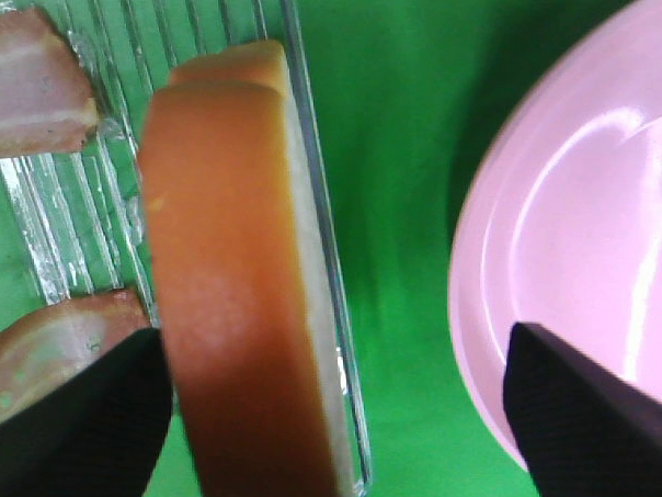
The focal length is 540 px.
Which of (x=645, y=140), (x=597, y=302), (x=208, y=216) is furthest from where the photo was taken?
(x=597, y=302)

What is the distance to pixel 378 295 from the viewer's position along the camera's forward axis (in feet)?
0.709

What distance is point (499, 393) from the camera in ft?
0.665

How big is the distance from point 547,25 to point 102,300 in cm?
19.3

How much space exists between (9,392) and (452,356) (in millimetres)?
168

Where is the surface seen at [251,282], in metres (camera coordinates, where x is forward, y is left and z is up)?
(0.075, 0.011, -0.005)

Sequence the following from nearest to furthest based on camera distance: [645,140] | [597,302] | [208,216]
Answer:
[208,216] < [645,140] < [597,302]

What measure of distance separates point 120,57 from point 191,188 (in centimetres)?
14.0

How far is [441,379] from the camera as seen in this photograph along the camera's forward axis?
228mm

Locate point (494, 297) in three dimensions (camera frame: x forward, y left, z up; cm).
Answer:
(19.9, -6.0, -1.8)

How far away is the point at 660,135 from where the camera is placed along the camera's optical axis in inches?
6.98

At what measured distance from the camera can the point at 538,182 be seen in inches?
7.29

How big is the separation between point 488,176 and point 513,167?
13 millimetres

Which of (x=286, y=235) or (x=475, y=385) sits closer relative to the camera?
(x=286, y=235)

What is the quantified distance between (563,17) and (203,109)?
148mm

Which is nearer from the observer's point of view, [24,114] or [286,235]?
[286,235]

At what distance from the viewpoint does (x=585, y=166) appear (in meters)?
0.182

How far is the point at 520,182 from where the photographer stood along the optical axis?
0.184m

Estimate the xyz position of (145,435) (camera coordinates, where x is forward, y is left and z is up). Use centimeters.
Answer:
(10.8, 3.6, -3.6)

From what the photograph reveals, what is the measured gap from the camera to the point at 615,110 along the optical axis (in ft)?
0.576

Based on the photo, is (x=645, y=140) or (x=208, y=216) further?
(x=645, y=140)

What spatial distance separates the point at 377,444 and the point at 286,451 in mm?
170

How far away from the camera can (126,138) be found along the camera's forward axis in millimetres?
199
